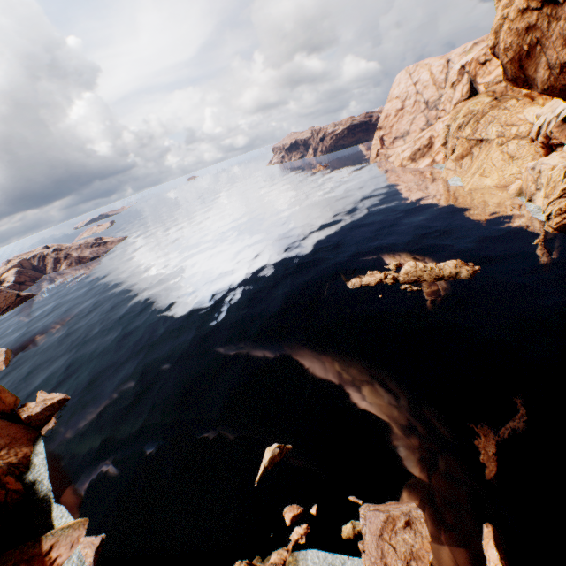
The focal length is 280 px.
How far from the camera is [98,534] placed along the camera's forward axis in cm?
2481

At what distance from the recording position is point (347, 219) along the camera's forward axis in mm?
70062

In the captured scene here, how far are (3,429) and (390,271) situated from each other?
57812 mm

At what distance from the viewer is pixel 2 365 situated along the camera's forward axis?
59406 mm

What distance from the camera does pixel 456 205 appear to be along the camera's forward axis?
5766 cm

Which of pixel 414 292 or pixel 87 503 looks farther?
pixel 414 292

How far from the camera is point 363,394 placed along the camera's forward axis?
92.7 feet

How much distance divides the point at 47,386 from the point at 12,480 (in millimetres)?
21686

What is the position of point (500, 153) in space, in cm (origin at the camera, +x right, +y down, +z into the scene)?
(4572, -2728, 5959)

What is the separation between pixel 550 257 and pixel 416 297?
17463mm

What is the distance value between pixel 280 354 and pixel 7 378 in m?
57.2

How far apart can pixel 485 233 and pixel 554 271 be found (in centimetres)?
1350

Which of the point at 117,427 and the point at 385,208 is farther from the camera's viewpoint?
the point at 385,208

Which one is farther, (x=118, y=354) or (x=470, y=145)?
(x=470, y=145)

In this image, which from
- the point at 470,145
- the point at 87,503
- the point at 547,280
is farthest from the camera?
the point at 470,145

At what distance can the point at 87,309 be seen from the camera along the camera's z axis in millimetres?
73750

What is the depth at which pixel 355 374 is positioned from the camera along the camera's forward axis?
30.6m

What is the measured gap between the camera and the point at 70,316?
73.4 meters

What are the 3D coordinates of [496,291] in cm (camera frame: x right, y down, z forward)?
(2599, 102, 3444)

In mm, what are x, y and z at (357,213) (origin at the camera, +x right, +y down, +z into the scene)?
(18864, -17525, 71438)

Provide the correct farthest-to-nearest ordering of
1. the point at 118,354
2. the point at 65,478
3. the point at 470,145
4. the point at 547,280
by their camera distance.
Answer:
the point at 470,145
the point at 118,354
the point at 547,280
the point at 65,478

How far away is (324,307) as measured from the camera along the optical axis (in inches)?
1677

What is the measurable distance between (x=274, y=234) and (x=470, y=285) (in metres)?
50.4
